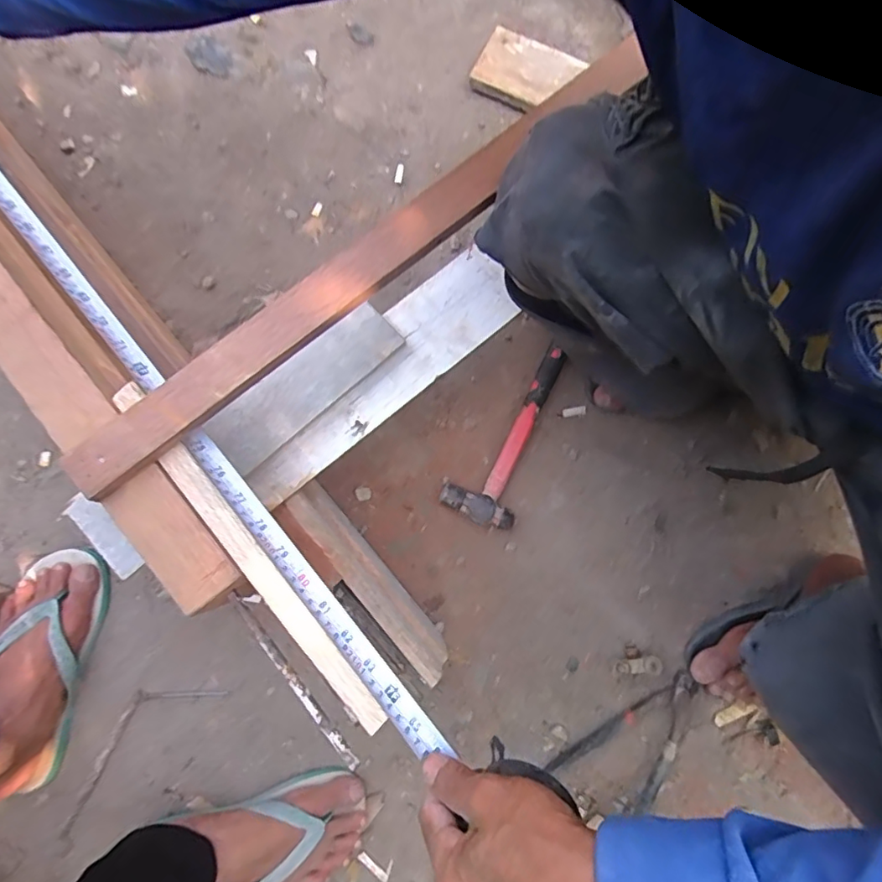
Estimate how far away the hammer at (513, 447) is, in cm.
69.3
